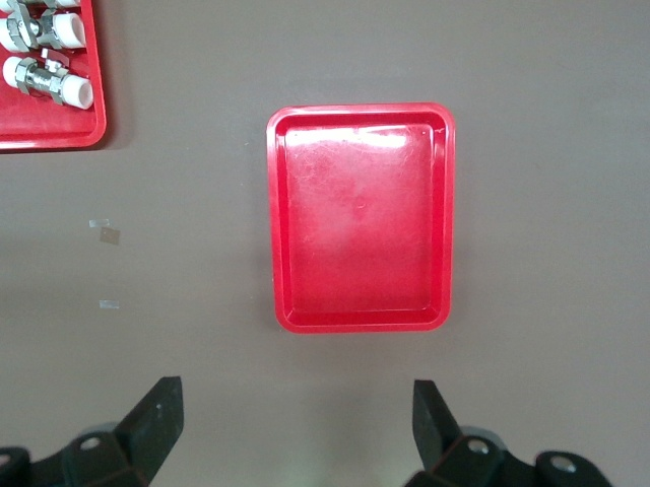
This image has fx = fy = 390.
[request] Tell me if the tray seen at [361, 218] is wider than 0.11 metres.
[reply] Yep
